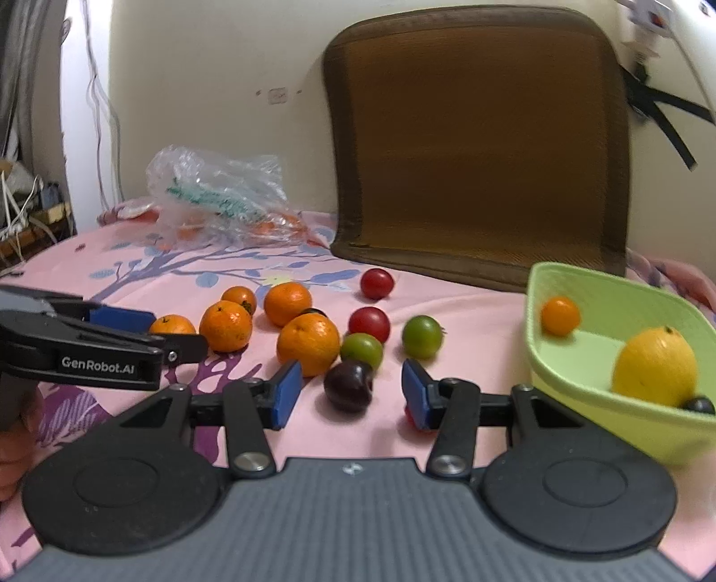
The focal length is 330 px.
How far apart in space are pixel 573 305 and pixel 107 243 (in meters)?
0.665

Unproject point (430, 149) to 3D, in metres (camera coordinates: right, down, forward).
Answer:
(0.100, -0.168, 0.376)

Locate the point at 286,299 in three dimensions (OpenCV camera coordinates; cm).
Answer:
(-4.7, 1.0, 24.9)

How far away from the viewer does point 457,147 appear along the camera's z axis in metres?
0.359

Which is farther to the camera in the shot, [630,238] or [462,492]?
[630,238]

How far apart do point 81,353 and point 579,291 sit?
33.7 centimetres

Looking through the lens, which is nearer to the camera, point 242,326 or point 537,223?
point 242,326

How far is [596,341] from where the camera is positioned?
22.2 centimetres

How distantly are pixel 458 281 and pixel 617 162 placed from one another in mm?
249

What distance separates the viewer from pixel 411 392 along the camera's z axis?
0.370 ft

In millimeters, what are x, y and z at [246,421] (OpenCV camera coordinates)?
(-24, 32, 72)

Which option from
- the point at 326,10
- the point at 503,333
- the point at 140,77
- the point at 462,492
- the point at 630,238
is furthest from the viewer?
the point at 140,77

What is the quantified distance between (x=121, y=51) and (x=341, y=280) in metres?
0.838

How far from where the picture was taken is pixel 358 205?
45.4cm

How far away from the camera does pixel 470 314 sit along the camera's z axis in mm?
274

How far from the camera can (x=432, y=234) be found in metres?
0.410

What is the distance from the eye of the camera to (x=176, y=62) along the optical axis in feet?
1.596

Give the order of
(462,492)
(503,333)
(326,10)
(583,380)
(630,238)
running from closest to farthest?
(462,492) → (583,380) → (503,333) → (630,238) → (326,10)

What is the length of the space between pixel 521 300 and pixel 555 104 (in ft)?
0.754

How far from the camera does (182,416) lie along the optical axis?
71 millimetres

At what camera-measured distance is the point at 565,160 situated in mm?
304

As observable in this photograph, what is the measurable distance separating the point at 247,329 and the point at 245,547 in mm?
198

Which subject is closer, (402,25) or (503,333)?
(503,333)
